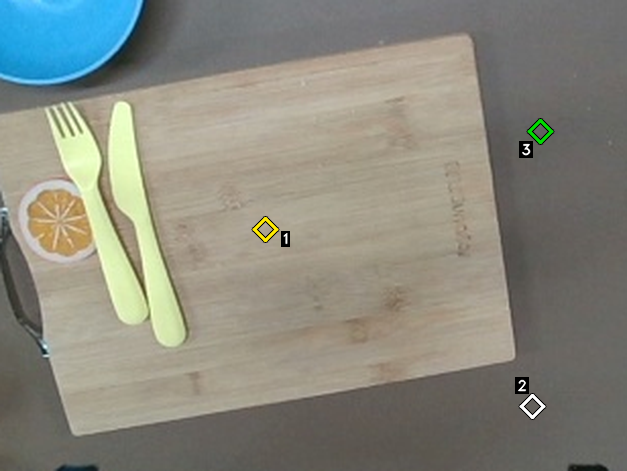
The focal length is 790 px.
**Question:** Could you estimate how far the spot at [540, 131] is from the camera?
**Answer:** 53.6 centimetres.

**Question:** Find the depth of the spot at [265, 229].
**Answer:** 55.0 centimetres.

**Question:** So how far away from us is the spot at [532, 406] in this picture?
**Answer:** 59.5 centimetres.

